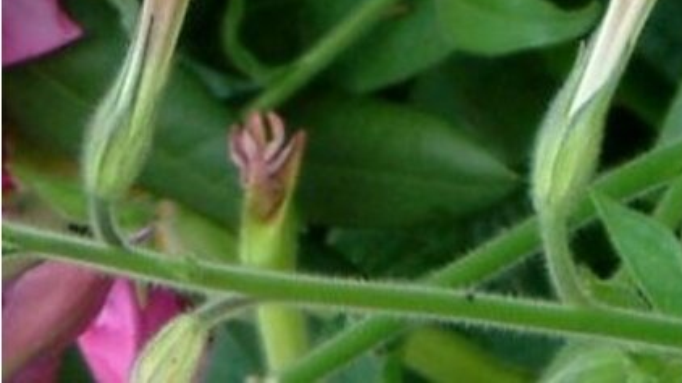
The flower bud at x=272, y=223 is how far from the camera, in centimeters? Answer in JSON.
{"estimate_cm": 50.9}
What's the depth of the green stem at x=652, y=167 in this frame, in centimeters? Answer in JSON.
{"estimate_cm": 51.9}
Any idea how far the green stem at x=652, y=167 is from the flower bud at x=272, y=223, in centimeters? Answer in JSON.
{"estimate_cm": 5.2}
